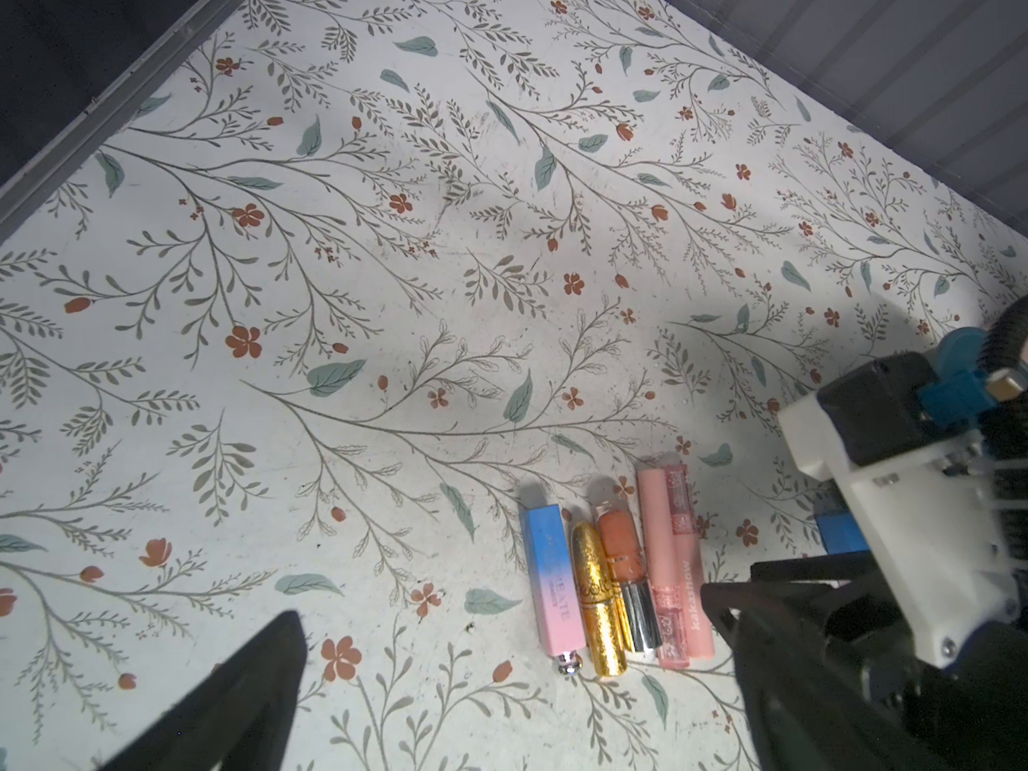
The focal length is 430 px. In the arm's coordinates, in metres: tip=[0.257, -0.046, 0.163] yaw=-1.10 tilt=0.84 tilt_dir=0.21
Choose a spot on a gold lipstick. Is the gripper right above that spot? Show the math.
Gold lipstick: pixel (599, 601)
Going straight down, the gripper lands at: (437, 579)
Offset right in the image ≈ 0.085 m
Offset up in the image ≈ -0.011 m
Image right, in the arm's axes = (cos(yaw), sin(yaw)) = (cos(-1.10), sin(-1.10)) = (0.454, -0.891)
Image up, in the arm's axes = (-sin(yaw), cos(yaw)) = (0.891, 0.454)
Move = offset right × image right + offset up × image up = 0.085 × (0.454, -0.891) + (-0.011) × (0.891, 0.454) = (0.029, -0.081) m
New position = tip + move = (0.257, -0.046) + (0.029, -0.081) = (0.286, -0.127) m
Length of the move = √(0.029² + (-0.081)²) = 0.086 m
Lined up (within 0.02 m)? 0.086 ≥ 0.02, so no
